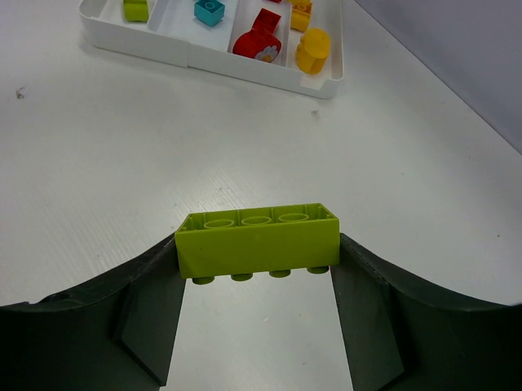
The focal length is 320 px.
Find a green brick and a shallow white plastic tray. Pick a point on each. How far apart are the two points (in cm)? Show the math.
Green brick: pixel (240, 242), depth ~ 12.4 cm
Shallow white plastic tray: pixel (174, 38), depth ~ 38.8 cm
Difference across the image ~ 22.8 cm
Depth difference = 38.8 - 12.4 = 26.4 cm
Straight-line distance = sqrt(difference across the image**2 + depth difference**2) = sqrt(22.8**2 + 26.4**2) = 34.9 cm
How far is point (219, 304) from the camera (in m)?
0.30
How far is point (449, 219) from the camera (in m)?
0.41
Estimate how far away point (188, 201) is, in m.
0.34
